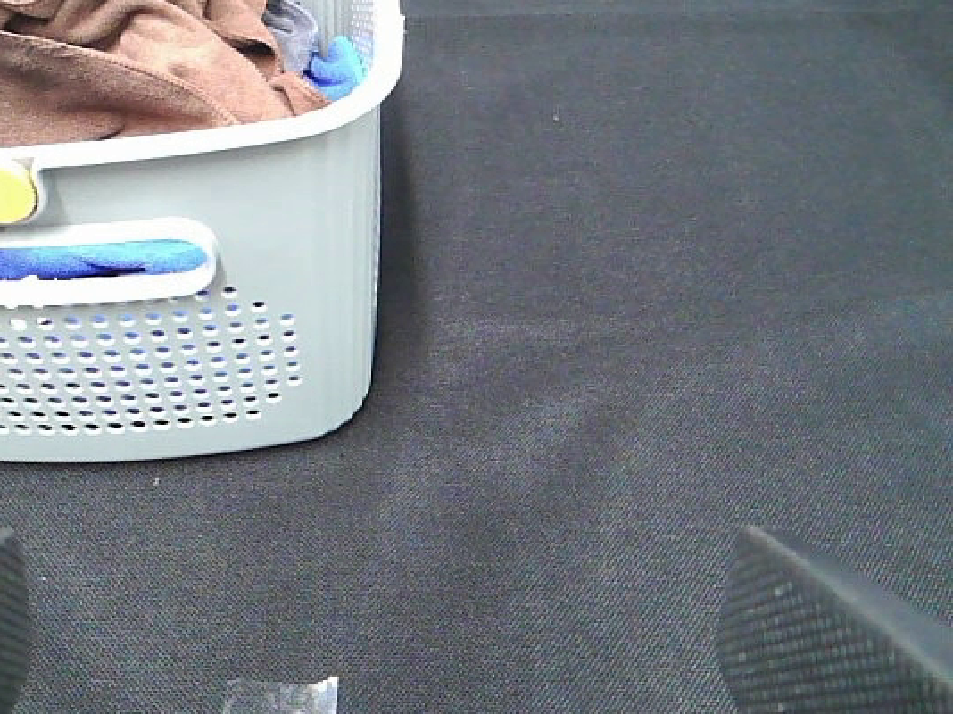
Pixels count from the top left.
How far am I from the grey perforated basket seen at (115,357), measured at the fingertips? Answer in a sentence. Distance from the claw tips to the grey perforated basket seen at (115,357) is estimated at 262 millimetres.
